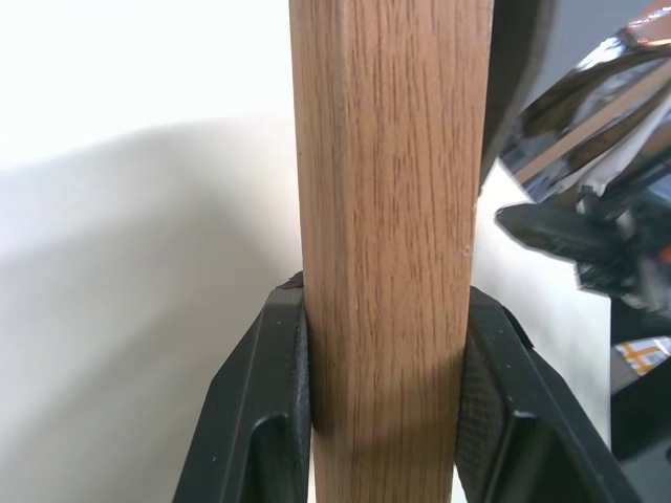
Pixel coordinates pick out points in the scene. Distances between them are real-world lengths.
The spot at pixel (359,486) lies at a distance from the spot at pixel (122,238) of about 14.6 cm.
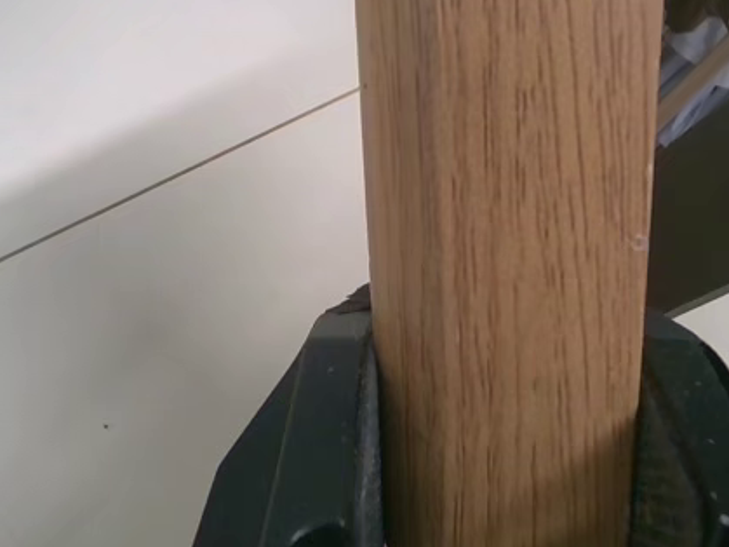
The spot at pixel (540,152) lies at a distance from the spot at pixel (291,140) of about 29.2 cm.
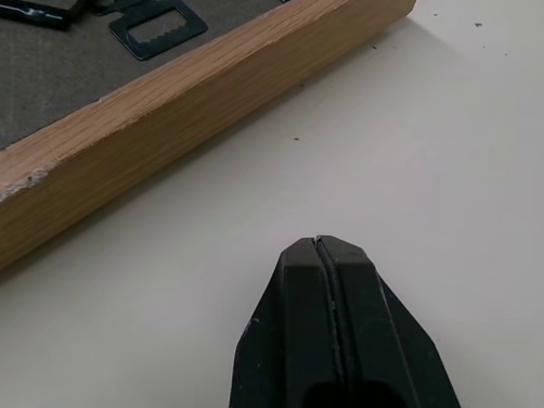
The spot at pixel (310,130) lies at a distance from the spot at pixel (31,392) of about 9.8 cm.
